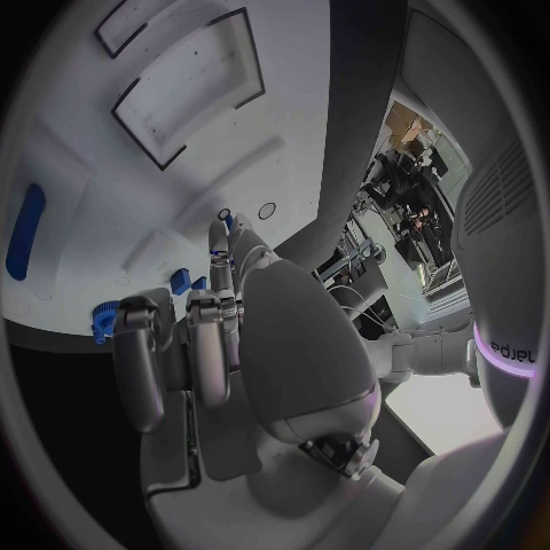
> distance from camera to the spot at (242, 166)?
about 11 cm
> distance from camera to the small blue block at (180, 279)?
about 15 cm
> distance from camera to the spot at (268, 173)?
about 13 cm
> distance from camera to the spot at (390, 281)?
about 238 cm
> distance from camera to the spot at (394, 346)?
about 31 cm
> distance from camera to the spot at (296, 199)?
about 18 cm
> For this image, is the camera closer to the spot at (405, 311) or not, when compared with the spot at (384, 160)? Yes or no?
no
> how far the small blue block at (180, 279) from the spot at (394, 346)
about 47 cm
